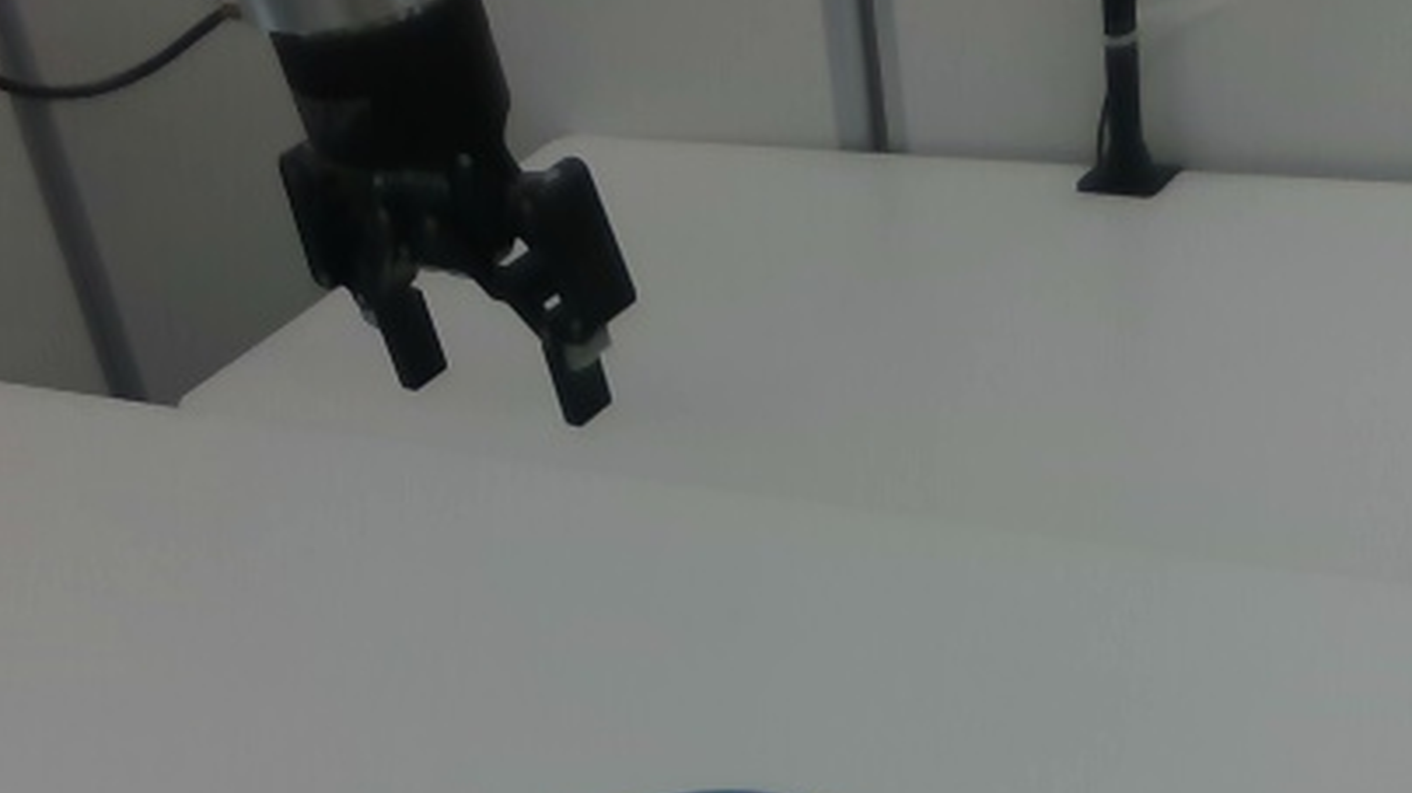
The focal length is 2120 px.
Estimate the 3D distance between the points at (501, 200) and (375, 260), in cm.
7.5
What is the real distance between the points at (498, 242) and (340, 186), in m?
0.082
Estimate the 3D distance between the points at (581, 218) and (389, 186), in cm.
8.2
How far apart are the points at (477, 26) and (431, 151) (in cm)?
4.7
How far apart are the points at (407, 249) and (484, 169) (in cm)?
6.3
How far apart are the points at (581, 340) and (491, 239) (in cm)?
5.0
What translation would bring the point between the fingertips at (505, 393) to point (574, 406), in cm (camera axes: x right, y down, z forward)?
3.2, 0.9, -3.8
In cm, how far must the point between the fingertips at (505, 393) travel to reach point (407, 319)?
5.1
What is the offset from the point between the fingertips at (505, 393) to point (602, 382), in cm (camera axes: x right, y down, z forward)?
4.3, 0.0, -3.7
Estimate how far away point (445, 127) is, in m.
0.749
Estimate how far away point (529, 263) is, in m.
0.787
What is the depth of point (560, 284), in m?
0.767
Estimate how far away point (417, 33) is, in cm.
73.1
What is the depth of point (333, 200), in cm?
82.4
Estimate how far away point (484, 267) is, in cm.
77.9
